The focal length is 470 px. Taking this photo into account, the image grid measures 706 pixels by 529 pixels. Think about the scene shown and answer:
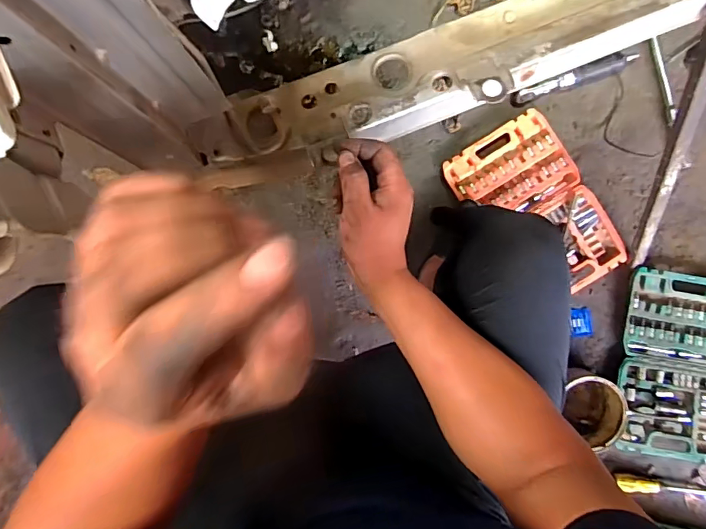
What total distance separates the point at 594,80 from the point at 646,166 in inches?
8.87

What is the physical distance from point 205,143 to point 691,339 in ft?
3.406

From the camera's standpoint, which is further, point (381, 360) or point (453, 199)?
point (453, 199)

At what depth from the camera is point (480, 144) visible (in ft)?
3.343

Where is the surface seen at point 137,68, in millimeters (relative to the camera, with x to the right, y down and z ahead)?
(-179, -167, 425)

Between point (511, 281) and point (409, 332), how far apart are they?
0.403 feet

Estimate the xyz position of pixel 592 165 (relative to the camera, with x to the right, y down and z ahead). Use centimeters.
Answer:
(54.6, -22.7, 101.9)

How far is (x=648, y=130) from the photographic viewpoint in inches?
39.69

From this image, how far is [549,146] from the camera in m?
0.994

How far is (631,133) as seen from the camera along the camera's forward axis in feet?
3.380

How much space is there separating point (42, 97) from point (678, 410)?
1177 millimetres

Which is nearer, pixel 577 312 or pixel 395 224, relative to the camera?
pixel 395 224

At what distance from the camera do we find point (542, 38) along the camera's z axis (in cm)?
52.3

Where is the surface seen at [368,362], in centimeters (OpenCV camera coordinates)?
(2.0, 11.3, 54.5)

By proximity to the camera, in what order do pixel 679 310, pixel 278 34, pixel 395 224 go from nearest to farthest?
pixel 395 224 → pixel 679 310 → pixel 278 34

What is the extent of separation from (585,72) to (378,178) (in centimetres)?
77.8

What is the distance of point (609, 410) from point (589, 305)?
0.757ft

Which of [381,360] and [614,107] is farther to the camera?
[614,107]

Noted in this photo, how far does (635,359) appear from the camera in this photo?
969mm

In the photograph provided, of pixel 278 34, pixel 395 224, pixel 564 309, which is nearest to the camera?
pixel 395 224

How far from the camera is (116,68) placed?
410mm

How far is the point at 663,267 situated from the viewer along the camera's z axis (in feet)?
3.302

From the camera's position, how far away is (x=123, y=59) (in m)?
0.411
